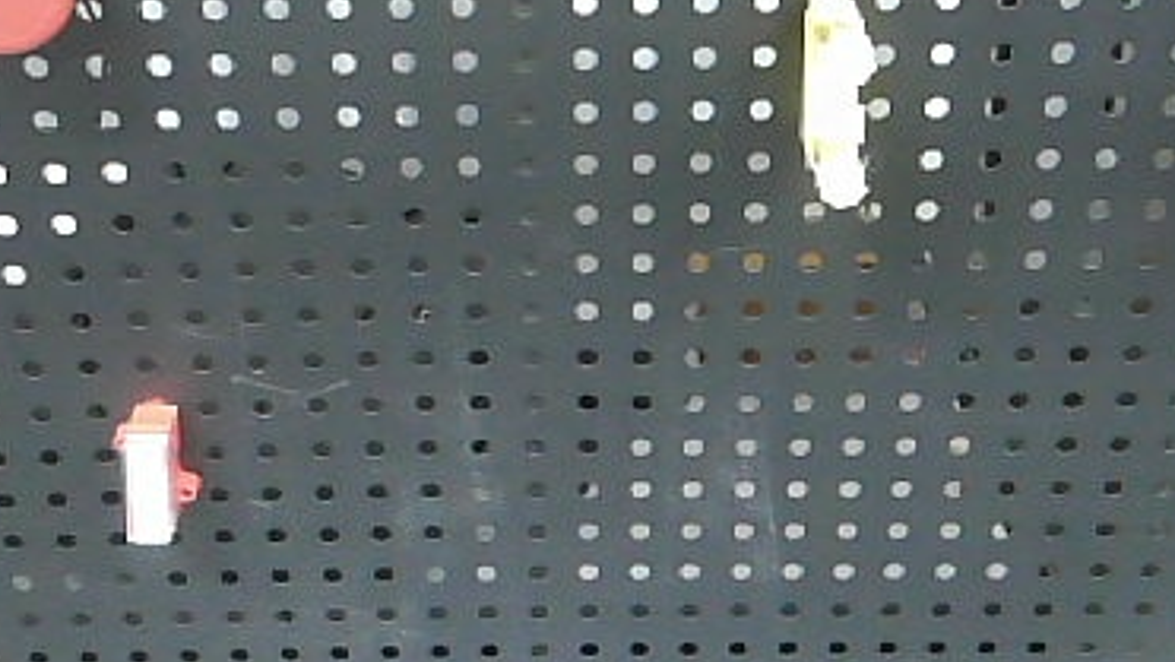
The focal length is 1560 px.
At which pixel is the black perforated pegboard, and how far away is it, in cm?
(321, 125), 41.6 cm
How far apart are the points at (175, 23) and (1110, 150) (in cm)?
25.1
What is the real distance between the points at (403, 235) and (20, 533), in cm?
16.0
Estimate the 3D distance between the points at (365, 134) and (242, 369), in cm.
8.5
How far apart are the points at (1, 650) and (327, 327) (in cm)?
16.6
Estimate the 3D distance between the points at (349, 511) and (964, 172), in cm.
21.0
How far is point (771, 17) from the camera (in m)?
0.407
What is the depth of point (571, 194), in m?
0.430
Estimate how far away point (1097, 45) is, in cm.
41.2
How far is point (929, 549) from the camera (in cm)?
48.3
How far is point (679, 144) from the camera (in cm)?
42.4
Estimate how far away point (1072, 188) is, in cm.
43.0
